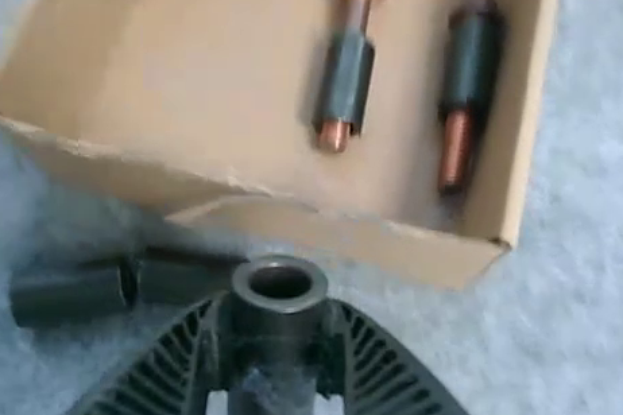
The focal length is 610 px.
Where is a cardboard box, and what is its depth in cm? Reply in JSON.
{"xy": [154, 80], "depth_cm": 23.5}
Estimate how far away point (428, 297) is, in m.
0.21
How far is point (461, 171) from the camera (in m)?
0.21
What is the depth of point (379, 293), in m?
0.21
